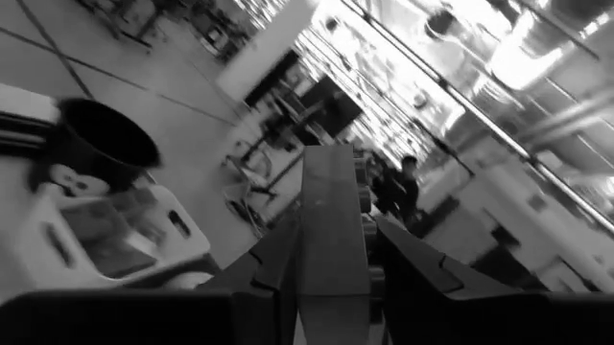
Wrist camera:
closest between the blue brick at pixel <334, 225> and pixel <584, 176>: the blue brick at pixel <334, 225>
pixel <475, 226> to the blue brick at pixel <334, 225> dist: 15.9 ft
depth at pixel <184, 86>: 14.7 ft
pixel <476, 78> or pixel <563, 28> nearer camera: pixel <563, 28>
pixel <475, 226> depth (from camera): 14.1 ft
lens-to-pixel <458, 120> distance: 14.3 ft
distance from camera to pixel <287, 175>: 12.6 ft
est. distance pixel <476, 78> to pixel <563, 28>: 4.8 ft
